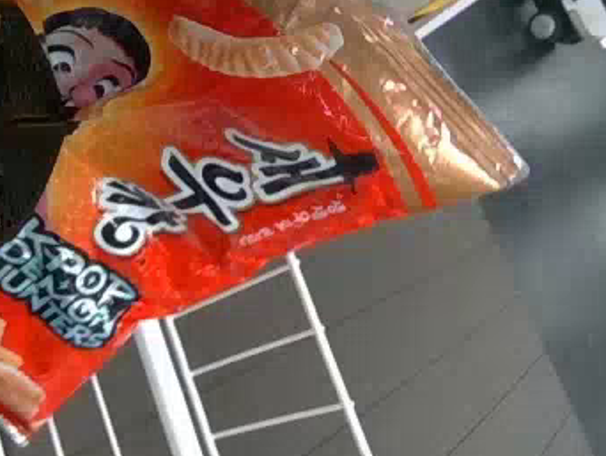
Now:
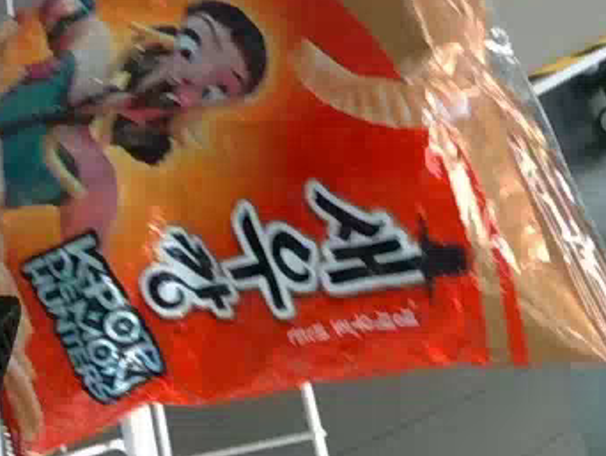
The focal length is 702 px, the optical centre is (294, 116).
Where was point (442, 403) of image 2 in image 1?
[399, 286]
